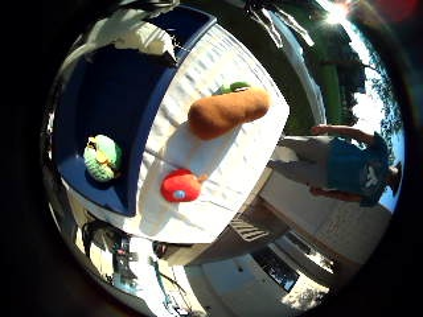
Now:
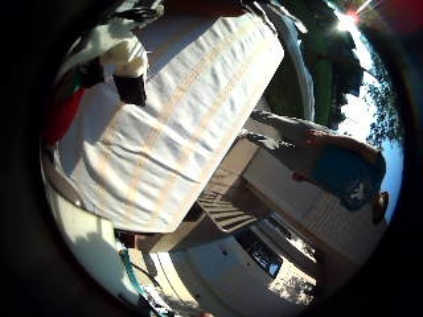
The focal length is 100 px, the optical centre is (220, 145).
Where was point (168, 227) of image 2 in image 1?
[210, 239]
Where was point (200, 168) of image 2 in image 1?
[236, 203]
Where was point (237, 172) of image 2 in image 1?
[255, 193]
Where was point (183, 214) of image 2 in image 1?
[222, 230]
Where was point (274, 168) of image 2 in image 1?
[290, 187]
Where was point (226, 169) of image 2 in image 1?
hidden
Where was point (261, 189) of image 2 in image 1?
[278, 208]
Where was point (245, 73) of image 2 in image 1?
[261, 148]
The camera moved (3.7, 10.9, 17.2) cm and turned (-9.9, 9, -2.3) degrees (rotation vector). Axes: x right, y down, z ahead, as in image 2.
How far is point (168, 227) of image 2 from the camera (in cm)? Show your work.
In image 1: (210, 239)
Lens distortion: too large to triangulate
Depth by eye ≈ 21.6 cm
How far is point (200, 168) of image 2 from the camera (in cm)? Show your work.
In image 1: (236, 203)
Lens distortion: too large to triangulate
Depth by eye ≈ 20.5 cm
